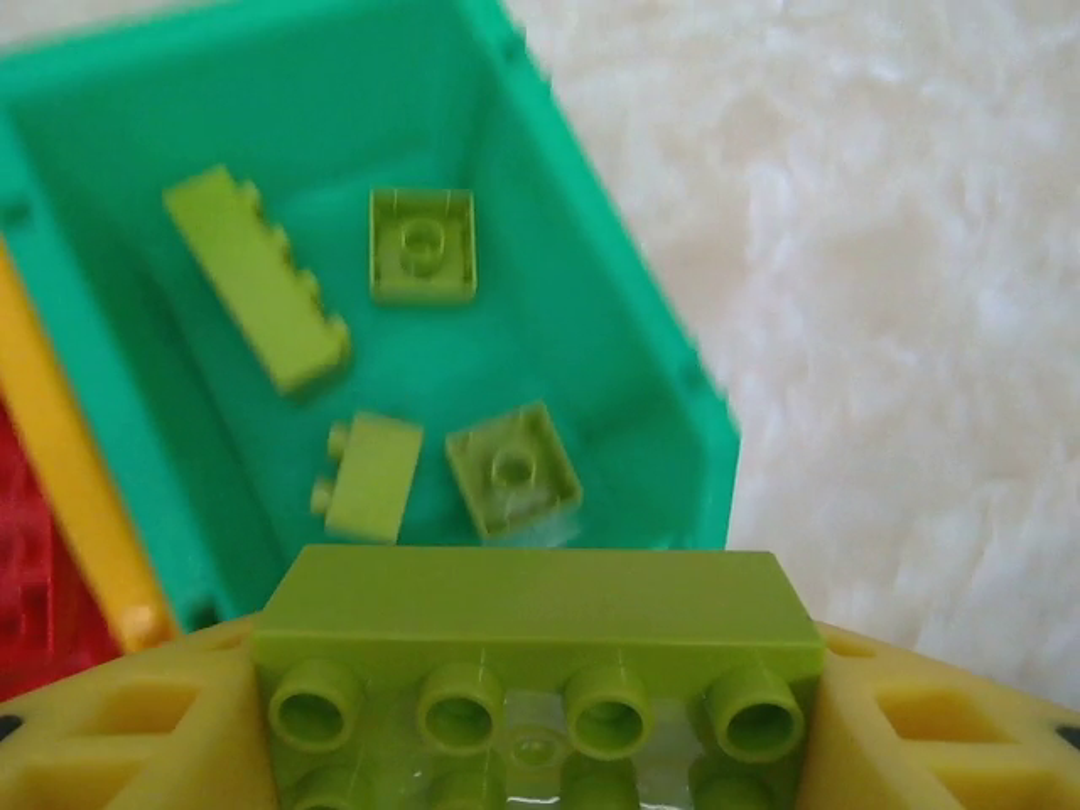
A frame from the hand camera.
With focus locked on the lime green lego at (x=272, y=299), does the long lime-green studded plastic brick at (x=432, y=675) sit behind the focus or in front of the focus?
in front of the focus
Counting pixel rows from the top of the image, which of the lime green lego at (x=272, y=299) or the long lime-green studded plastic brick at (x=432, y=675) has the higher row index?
the long lime-green studded plastic brick
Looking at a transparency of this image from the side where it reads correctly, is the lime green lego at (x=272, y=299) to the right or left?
left
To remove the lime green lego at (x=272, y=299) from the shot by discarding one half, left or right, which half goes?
left
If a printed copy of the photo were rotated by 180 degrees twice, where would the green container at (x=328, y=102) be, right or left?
left
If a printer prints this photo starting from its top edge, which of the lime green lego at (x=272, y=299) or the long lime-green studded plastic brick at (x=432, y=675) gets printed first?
the lime green lego
